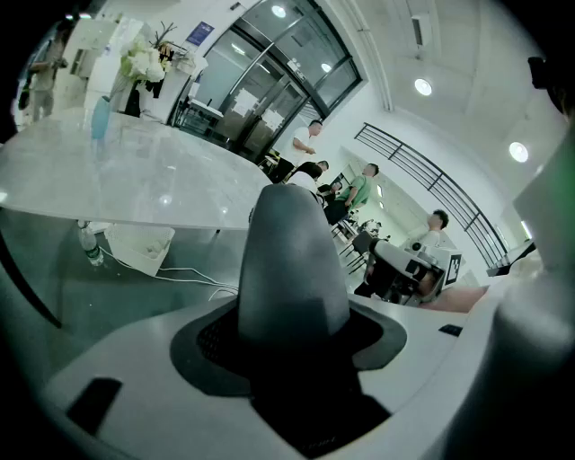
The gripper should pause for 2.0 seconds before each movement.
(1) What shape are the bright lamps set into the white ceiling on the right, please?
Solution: They look round.
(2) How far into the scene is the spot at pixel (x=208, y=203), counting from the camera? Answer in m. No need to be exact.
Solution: I'd estimate 0.3 metres.
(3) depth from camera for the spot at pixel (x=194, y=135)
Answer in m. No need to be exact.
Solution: I'd say 2.2 metres.
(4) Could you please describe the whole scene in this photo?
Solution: This is a wide, distorted view of a bright indoor space, with a large dark grey piece of the device in the foreground and a pale table to the left. White flowers stand near the far side of the table, and a container and cables lie on the floor beneath it. Several people are in the background, near a glass-walled room and a railing.
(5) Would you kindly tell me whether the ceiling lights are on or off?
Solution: The ceiling lights are on.
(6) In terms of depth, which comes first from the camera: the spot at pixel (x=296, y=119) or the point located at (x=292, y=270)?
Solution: That would be the point located at (x=292, y=270).
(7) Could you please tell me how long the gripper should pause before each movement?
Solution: 2.0 seconds
